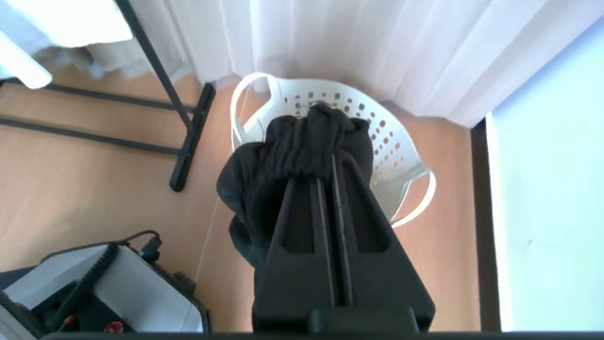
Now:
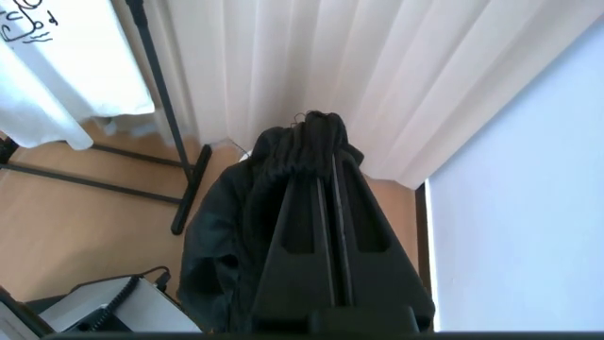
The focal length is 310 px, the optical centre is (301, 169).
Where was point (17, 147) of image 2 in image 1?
out of view
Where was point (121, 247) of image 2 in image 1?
[114, 207]
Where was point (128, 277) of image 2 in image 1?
[106, 245]
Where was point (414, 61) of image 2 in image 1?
out of view
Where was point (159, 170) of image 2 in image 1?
[154, 116]
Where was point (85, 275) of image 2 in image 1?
[76, 239]
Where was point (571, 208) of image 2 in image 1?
out of view
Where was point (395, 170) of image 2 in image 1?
[446, 103]
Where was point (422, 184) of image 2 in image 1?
[481, 120]
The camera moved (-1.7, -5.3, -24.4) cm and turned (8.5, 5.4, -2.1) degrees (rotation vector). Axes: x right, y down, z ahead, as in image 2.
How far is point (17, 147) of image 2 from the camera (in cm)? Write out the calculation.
In image 1: out of view, so can't triangulate
Depth by eye ≈ 122.4 cm
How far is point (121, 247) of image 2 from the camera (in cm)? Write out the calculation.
In image 1: (114, 207)
Lens distortion: small
With the camera's turn undone = (114, 207) rotated by (-8.5, -5.4, 2.1) degrees = (63, 251)
Shift in x = 63 − 121 = -58 px
Pixels from centre = 63 − 301 = -238 px
Depth = (focal length × move right − pixels from centre × move ahead) ÷ shift = (310 × (-1.7) − (-238) × (-24.4)) ÷ (-58) = (-527 − 5807.2) ÷ (-58) = -6334.2 ÷ (-58) = 109.2 cm
